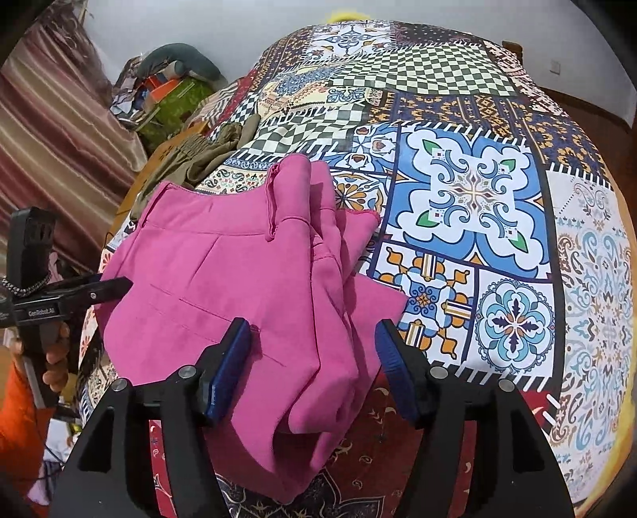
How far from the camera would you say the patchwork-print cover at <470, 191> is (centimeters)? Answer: 15.8 cm
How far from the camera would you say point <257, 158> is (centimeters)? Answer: 24.9 cm
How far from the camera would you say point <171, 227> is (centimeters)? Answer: 17.8 cm
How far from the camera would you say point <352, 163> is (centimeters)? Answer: 19.7 cm
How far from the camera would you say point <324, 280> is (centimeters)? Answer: 11.8 cm
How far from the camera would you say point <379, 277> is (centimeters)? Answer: 13.9 cm
